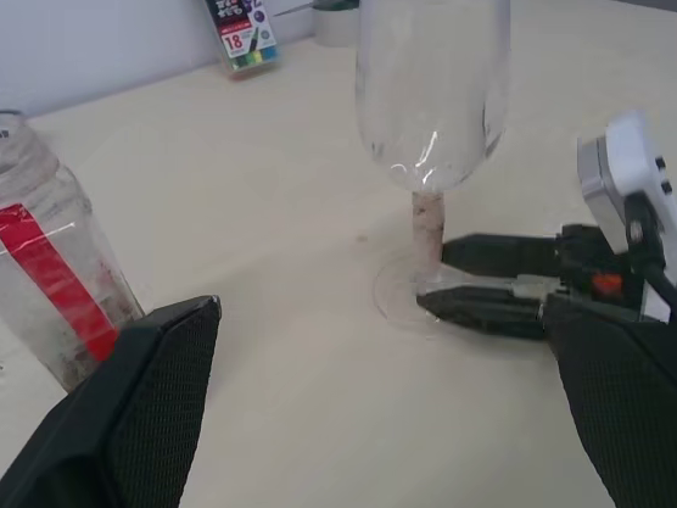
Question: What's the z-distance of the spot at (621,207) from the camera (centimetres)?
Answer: 18.3

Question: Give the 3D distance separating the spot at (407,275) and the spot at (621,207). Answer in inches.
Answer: 5.6

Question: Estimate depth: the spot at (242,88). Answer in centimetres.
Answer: 56.7

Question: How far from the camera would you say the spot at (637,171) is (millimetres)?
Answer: 175

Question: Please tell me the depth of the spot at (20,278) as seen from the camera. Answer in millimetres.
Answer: 171

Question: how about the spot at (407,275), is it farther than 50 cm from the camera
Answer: No.

